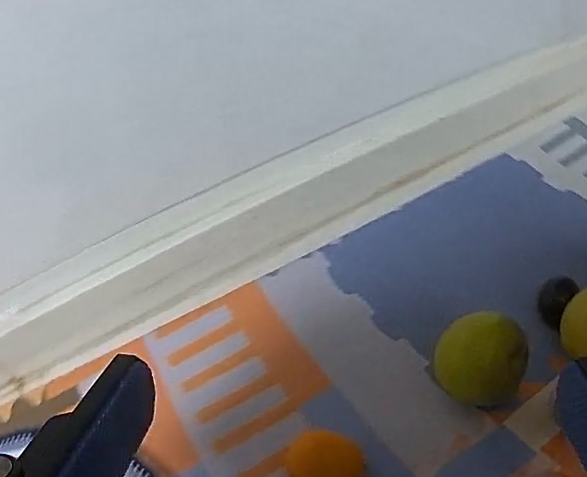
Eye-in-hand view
Of the pair the point at [67, 286] and the point at [61, 441], the one farther out is the point at [67, 286].
Between the point at [61, 441] and the point at [466, 121], the distance is forty-one centimetres.
The distance from the camera to the point at [142, 143] is thirty-two centimetres.
The point at [243, 92] lies at roughly thirty-three centimetres from the camera.
The distance of the point at [545, 291] from the point at [204, 59] is about twenty-five centimetres.
Comparing the point at [204, 59] and the point at [466, 121], the more distant object is the point at [466, 121].
From the point at [243, 92] to the point at [142, 143] it is seven centimetres.
